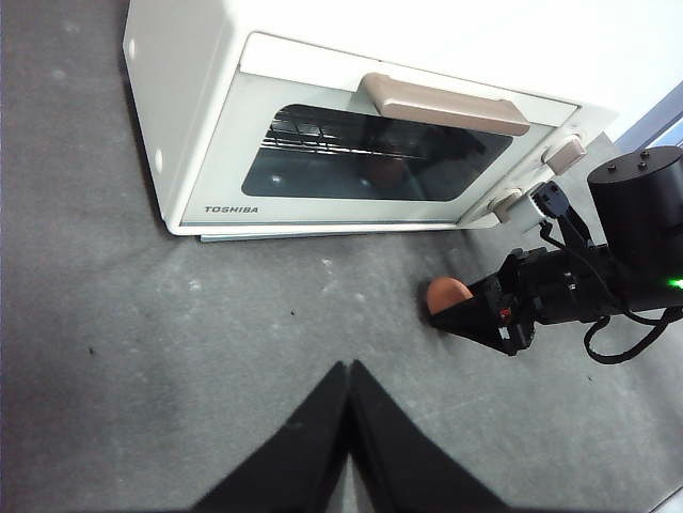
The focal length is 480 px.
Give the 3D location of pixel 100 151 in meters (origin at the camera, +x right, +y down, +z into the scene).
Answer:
(-0.203, -0.086, 0.398)

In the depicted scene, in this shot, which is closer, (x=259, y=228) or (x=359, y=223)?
(x=259, y=228)

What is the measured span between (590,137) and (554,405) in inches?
10.27

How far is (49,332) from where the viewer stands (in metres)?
0.303

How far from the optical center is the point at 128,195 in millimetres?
386

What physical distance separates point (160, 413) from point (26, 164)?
212mm

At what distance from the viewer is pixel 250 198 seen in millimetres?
353

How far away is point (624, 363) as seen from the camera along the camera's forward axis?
581mm

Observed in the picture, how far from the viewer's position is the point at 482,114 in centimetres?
31.7

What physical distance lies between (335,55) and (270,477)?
0.774 ft

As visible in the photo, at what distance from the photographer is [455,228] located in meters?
0.527

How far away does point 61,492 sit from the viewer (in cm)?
26.1

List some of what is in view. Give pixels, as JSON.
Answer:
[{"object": "oven", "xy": [362, 150]}]

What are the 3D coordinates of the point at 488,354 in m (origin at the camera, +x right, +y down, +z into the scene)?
(0.137, 0.096, 0.480)

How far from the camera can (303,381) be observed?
1.204 ft

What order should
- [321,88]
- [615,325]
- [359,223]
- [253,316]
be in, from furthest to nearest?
[615,325], [359,223], [253,316], [321,88]

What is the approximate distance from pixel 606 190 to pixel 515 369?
22.5 cm

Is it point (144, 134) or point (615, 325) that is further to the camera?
point (615, 325)
